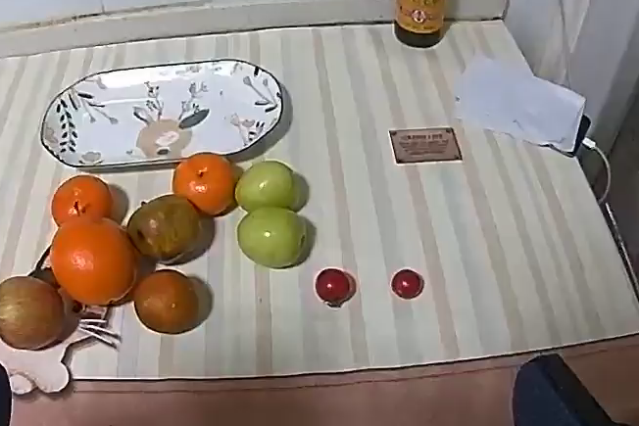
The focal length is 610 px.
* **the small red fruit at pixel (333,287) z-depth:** 54 centimetres
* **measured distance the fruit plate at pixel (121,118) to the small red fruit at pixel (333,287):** 34 centimetres
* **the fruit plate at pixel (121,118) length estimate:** 29 centimetres
